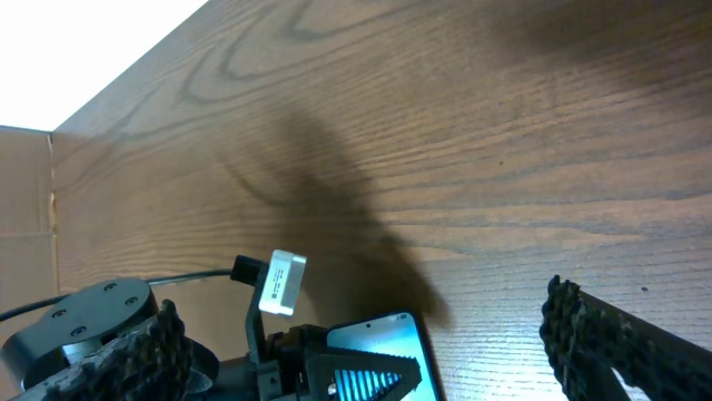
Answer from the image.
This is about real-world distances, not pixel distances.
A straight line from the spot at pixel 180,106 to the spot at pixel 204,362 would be 36.9 centimeters long.
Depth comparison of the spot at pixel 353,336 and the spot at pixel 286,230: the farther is the spot at pixel 286,230.
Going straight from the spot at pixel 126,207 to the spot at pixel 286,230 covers 35.7 centimeters.
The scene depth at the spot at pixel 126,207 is 57.4 centimeters.
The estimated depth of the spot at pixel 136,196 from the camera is 55.5 centimeters.
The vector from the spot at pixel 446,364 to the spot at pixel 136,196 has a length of 51.1 centimeters.
